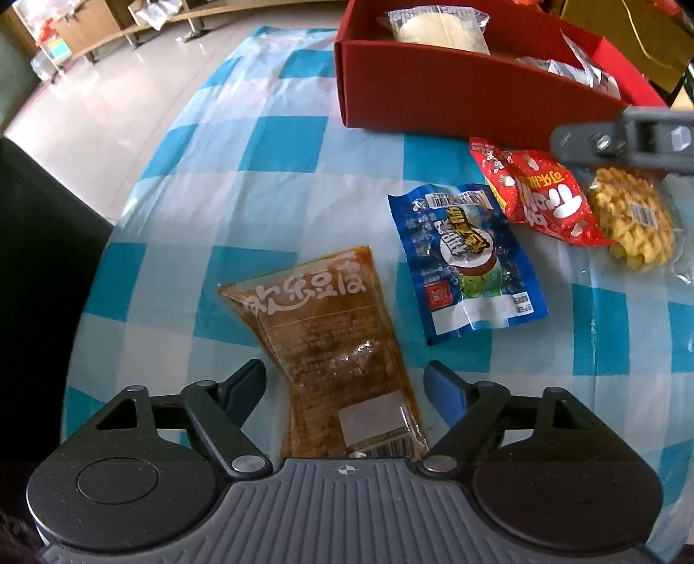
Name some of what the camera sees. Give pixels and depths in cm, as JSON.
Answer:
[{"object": "blue-and-white checked cloth", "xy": [243, 182], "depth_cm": 19.9}, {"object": "red snack pack", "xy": [538, 195], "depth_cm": 16.2}, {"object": "tiled floor", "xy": [95, 113], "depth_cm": 72.3}, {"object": "brown sauce-coloured snack pack", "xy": [334, 347], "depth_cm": 14.3}, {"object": "blue snack pack", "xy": [466, 260], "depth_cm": 15.6}]

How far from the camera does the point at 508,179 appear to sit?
0.158 meters

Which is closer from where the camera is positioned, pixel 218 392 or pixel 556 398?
pixel 556 398

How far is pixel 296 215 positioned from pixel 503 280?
0.402 feet

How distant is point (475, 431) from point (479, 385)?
31 mm

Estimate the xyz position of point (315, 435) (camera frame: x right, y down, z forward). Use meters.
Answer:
(-0.013, 0.061, 0.130)

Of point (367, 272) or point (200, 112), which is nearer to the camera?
point (367, 272)

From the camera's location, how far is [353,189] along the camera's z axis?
19.2cm

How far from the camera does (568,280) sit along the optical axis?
166 millimetres

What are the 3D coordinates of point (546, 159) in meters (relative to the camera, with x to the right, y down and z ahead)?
(0.134, -0.090, 0.174)

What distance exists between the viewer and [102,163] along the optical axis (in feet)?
2.044

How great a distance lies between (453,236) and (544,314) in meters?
0.064

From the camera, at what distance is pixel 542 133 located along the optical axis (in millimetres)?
174

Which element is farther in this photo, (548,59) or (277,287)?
(548,59)

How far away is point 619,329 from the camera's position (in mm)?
155

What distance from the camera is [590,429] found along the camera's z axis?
0.062 metres

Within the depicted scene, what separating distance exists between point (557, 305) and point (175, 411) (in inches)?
7.70

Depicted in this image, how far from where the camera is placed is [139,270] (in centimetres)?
18.7
